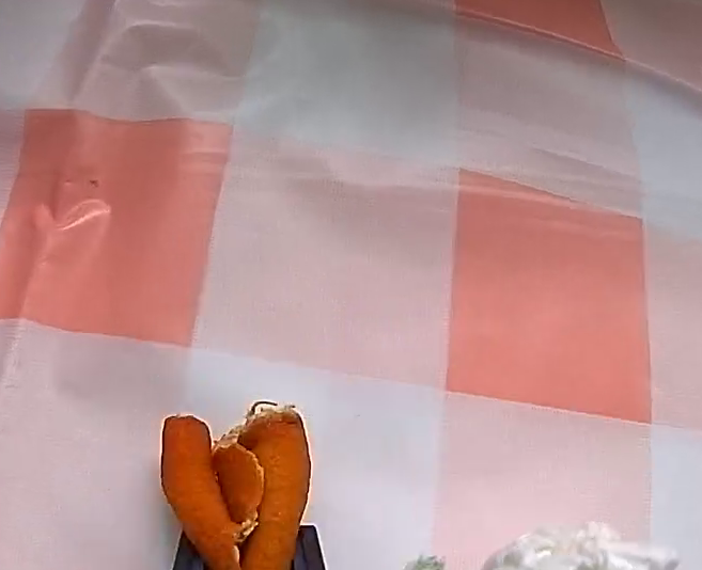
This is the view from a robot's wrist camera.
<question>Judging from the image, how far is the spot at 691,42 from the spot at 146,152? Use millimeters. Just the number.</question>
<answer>191</answer>
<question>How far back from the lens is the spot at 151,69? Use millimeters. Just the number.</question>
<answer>160</answer>
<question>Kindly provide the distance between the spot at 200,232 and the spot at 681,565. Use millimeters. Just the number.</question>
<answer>137</answer>
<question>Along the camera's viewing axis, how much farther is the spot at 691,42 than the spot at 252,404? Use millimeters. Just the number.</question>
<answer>74</answer>
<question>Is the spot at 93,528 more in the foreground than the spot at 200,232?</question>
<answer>Yes.</answer>
